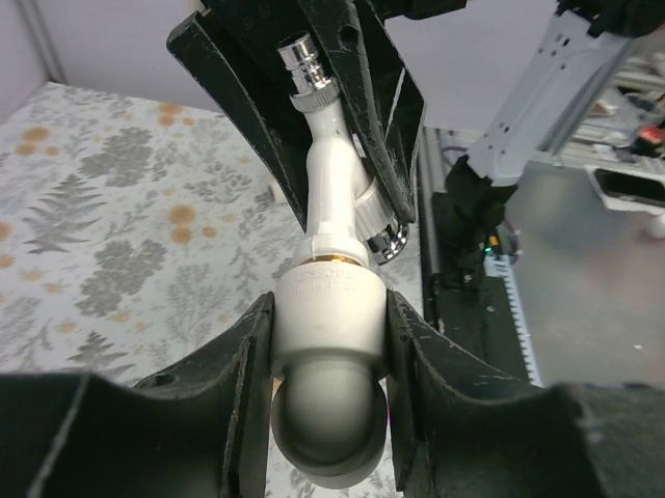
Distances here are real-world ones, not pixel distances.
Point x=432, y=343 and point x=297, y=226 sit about 0.538 m from each other.
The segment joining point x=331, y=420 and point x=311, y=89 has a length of 0.132 m.
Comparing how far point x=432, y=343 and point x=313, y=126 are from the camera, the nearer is point x=432, y=343.
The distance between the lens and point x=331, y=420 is 0.104 m.
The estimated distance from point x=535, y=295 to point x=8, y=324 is 0.689 m.
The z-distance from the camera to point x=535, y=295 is 0.607 m.
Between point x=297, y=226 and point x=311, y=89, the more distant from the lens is point x=297, y=226.
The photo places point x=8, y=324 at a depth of 0.461 m.
